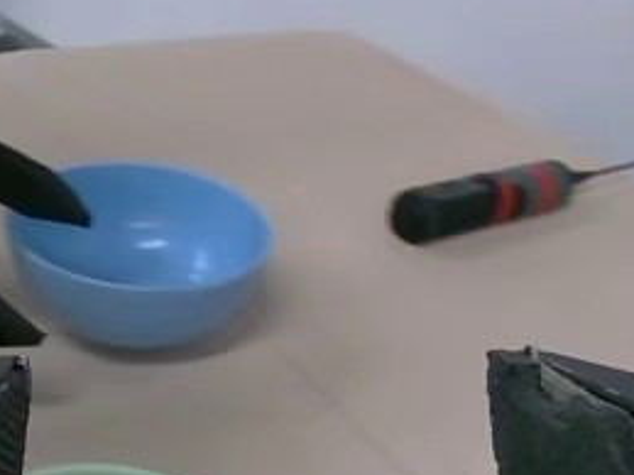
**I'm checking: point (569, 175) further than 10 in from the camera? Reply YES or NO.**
YES.

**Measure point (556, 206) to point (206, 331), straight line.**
It comes to 12.9 in.

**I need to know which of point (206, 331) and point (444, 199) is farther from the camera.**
The more distant is point (444, 199).

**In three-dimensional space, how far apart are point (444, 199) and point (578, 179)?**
My estimate is 5.9 in.

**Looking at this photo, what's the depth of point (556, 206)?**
27.2 in.

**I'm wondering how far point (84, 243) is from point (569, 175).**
Around 14.0 in, point to point.

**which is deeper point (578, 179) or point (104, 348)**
The more distant is point (578, 179).

